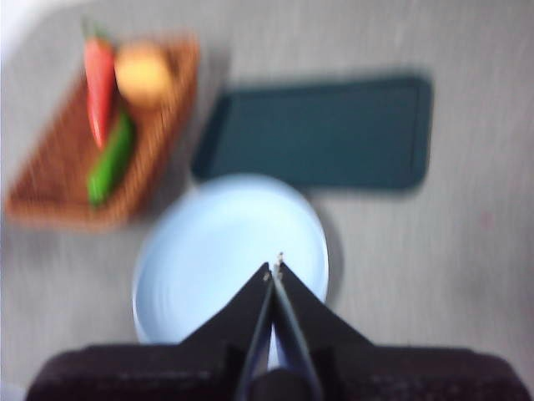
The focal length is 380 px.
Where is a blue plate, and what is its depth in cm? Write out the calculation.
Pixel: (229, 251)
Opposite edges: (133, 278), (321, 226)
Size in the image = √((321 - 133)² + (278 - 226)²) = 195 px
Physical size ≈ 20.3 cm
Distance = focal length · physical size / size in the image = 380 · 20.3 / 195 = 39.6 cm
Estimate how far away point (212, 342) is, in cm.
7.9
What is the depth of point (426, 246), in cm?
33.5
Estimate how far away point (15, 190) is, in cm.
44.4
